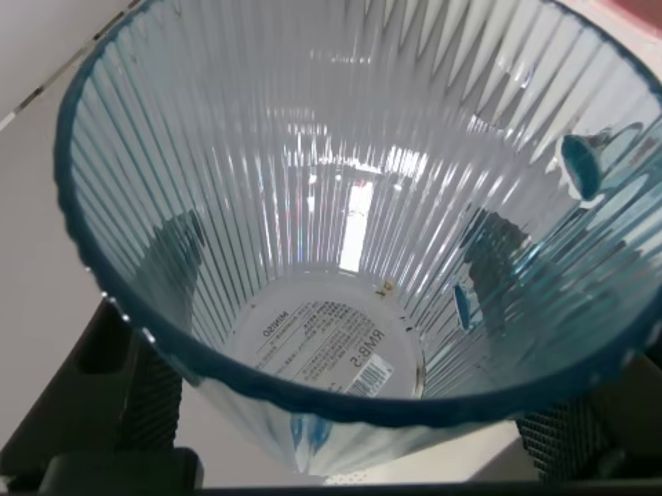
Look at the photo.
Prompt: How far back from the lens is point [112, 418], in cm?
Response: 6.6 cm

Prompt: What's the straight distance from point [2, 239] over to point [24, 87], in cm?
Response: 14.6 cm

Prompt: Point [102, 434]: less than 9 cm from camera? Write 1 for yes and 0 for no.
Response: 1

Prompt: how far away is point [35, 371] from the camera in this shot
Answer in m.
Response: 0.404 m

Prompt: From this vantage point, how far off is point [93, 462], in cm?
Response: 5.8 cm

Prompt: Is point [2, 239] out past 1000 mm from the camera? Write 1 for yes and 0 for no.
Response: 0

